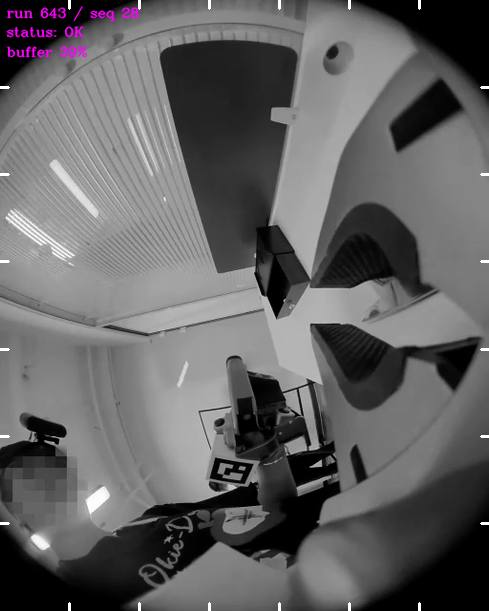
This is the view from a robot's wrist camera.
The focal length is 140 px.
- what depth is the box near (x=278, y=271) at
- ~0.483 m
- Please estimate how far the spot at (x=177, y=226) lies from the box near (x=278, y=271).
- ~0.394 m
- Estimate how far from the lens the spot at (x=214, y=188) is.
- ~0.321 m
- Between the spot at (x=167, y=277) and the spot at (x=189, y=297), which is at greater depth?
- The spot at (x=189, y=297)
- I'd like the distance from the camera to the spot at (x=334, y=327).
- ~0.098 m
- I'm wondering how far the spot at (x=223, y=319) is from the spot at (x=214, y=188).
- ~1.794 m
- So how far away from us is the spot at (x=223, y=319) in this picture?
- ~2.034 m
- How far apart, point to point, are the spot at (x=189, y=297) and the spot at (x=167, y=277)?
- ~0.317 m
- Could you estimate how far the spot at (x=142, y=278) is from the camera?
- ~0.673 m
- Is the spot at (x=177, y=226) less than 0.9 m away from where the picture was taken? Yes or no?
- Yes
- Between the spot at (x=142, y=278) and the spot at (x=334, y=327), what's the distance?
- ~0.847 m
